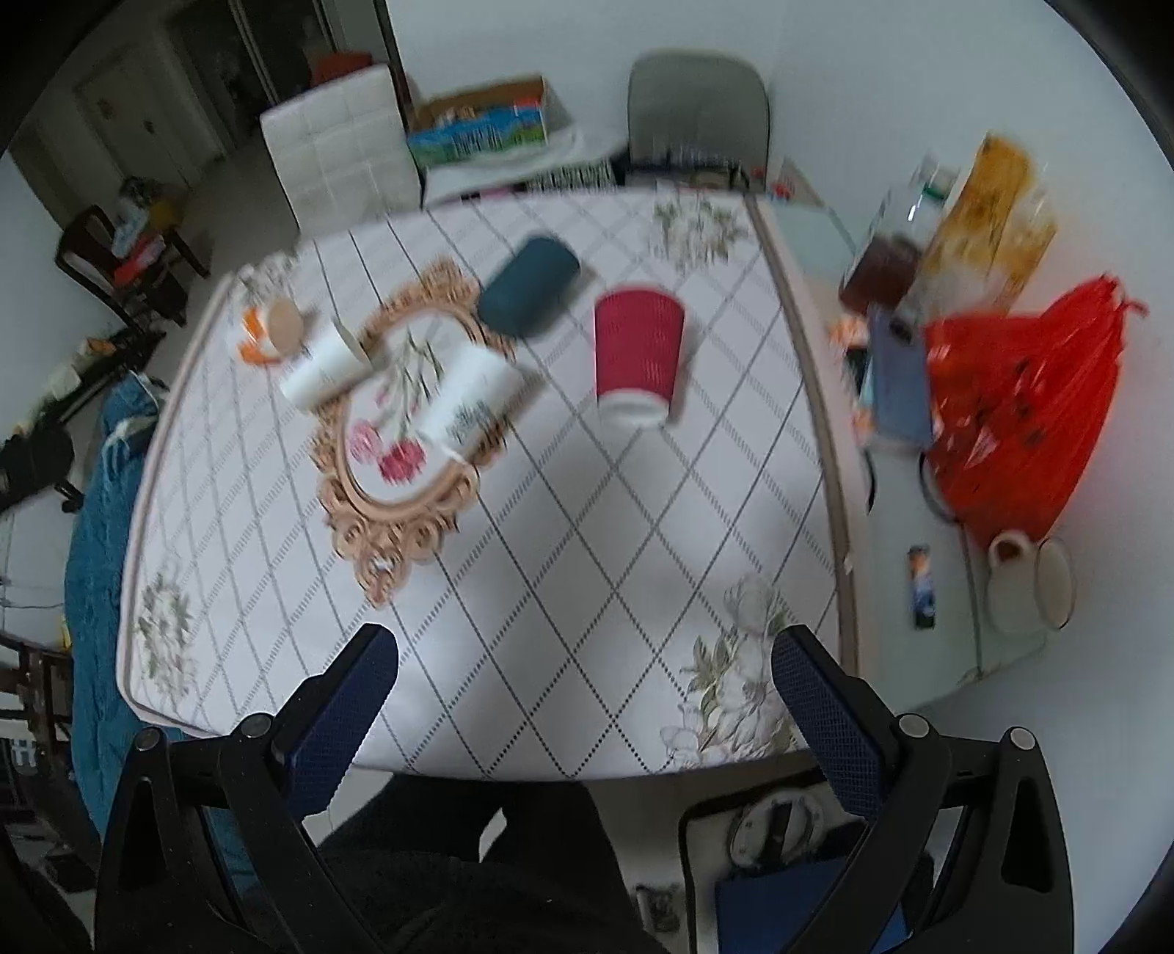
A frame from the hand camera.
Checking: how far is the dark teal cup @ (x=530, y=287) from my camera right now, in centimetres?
39.7 centimetres.

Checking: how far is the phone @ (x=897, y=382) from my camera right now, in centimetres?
33.6 centimetres.

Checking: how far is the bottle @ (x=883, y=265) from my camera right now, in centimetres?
37.1 centimetres.

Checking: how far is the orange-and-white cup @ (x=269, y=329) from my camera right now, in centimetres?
39.3 centimetres.

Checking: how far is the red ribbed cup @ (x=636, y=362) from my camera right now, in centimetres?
34.7 centimetres.

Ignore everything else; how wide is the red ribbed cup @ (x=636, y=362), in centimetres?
7.5 centimetres.

